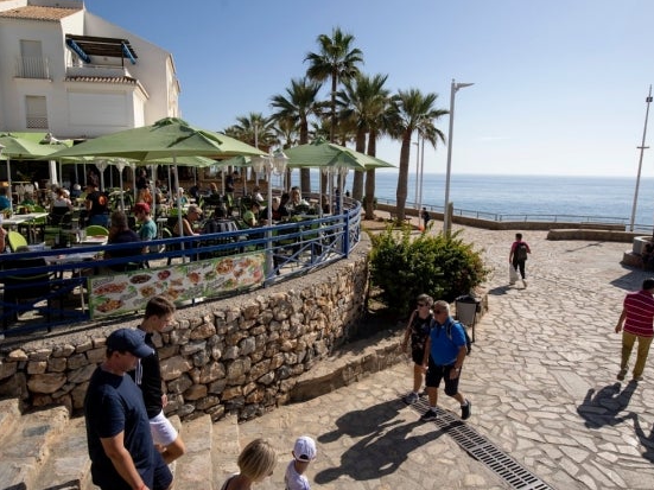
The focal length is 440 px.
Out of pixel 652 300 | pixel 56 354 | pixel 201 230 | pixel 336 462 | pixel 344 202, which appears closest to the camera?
pixel 56 354

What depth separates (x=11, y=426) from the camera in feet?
14.0

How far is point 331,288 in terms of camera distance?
811 centimetres

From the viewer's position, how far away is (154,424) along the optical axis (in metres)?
3.56

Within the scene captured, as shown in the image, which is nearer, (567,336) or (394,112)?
(567,336)

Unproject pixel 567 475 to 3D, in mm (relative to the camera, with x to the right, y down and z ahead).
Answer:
(2884, 2763, 5375)

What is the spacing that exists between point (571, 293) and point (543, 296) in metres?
0.97

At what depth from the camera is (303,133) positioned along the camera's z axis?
31017 mm

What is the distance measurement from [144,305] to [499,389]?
580cm

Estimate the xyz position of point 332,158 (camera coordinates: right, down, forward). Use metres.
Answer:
(0.13, -2.02, 10.18)

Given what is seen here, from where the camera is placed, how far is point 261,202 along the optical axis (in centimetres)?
1573

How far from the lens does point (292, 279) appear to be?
7688 millimetres

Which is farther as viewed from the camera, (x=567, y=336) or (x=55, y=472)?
(x=567, y=336)

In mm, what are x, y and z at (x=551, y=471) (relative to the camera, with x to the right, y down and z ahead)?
(2727, 2762, 5451)

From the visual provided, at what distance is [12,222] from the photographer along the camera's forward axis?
8.60 meters

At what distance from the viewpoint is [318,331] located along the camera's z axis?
783cm

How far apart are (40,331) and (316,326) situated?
4.18 m

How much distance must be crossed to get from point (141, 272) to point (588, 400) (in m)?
6.97

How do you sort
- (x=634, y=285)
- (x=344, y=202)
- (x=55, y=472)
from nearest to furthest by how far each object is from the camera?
1. (x=55, y=472)
2. (x=634, y=285)
3. (x=344, y=202)

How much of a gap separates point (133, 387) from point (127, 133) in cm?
485

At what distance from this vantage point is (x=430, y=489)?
514 centimetres

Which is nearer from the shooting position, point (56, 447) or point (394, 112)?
point (56, 447)

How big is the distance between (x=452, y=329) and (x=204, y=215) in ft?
33.2
